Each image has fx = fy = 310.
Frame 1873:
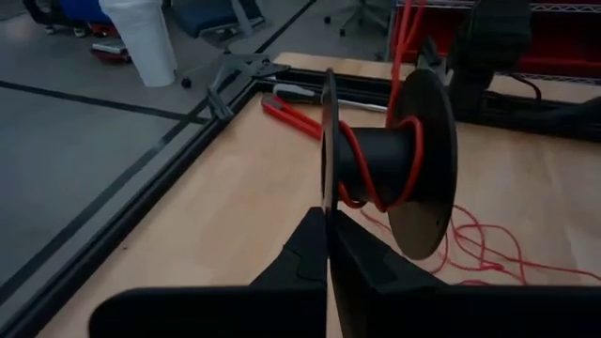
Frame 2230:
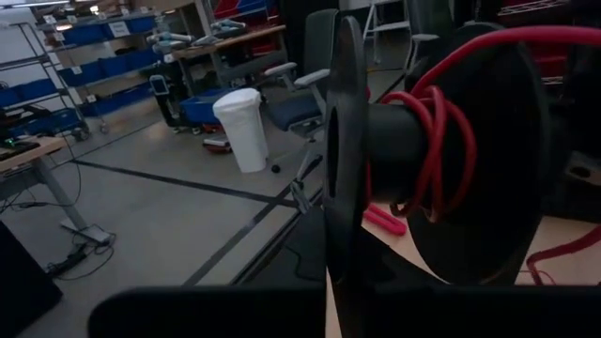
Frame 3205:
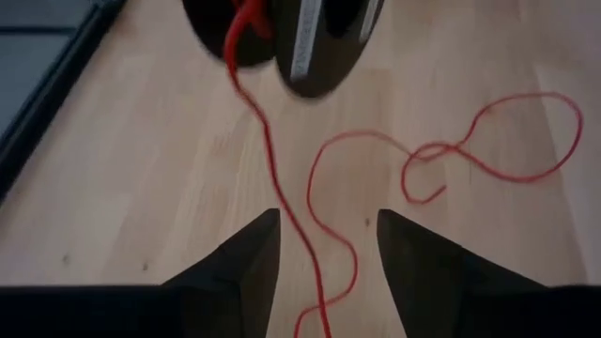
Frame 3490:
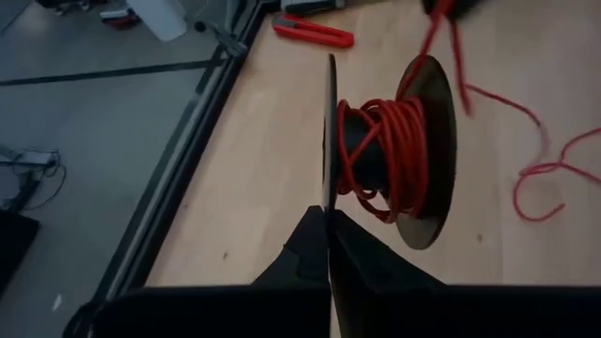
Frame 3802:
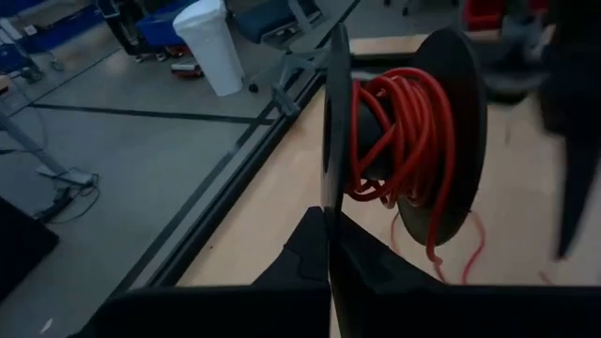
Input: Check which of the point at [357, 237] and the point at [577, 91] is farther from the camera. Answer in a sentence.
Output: In this photo, of the point at [357, 237] and the point at [577, 91], the more distant one is the point at [577, 91].
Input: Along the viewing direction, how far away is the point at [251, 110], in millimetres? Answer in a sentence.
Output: The camera is separated from the point at [251, 110] by 2180 mm.
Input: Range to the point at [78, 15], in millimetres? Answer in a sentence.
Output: From the look of it, the point at [78, 15] is 4293 mm from the camera.
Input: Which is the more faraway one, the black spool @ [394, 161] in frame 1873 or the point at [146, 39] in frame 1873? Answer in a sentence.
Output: Of the black spool @ [394, 161] in frame 1873 and the point at [146, 39] in frame 1873, the one farther from the camera is the point at [146, 39] in frame 1873.
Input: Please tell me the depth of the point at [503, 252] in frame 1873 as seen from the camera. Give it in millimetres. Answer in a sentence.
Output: From the look of it, the point at [503, 252] in frame 1873 is 314 mm from the camera.
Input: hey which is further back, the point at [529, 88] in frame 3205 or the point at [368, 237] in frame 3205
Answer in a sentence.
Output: Of the two, the point at [529, 88] in frame 3205 and the point at [368, 237] in frame 3205, the farther is the point at [529, 88] in frame 3205.
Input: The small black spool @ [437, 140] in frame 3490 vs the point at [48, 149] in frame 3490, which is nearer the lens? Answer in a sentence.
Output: For the small black spool @ [437, 140] in frame 3490 versus the point at [48, 149] in frame 3490, closer to the camera is the small black spool @ [437, 140] in frame 3490.
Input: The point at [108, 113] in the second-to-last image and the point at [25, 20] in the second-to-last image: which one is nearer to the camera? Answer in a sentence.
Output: Looking at the point at [108, 113] in the second-to-last image and the point at [25, 20] in the second-to-last image, the camera sits closer to the point at [108, 113] in the second-to-last image.
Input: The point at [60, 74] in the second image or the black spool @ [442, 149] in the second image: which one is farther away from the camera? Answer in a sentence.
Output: For the point at [60, 74] in the second image versus the black spool @ [442, 149] in the second image, the deeper object is the point at [60, 74] in the second image.
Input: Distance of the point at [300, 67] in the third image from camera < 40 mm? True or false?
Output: False.
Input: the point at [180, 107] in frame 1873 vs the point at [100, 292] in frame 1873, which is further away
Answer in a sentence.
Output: Of the point at [180, 107] in frame 1873 and the point at [100, 292] in frame 1873, the more distant from the viewpoint is the point at [180, 107] in frame 1873.
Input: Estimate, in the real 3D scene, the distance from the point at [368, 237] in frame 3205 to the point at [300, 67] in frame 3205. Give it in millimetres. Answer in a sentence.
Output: As the crow flies, the point at [368, 237] in frame 3205 to the point at [300, 67] in frame 3205 is 170 mm.
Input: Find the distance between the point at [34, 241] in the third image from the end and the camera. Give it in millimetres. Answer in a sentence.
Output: The camera sees the point at [34, 241] in the third image from the end at a depth of 254 mm.
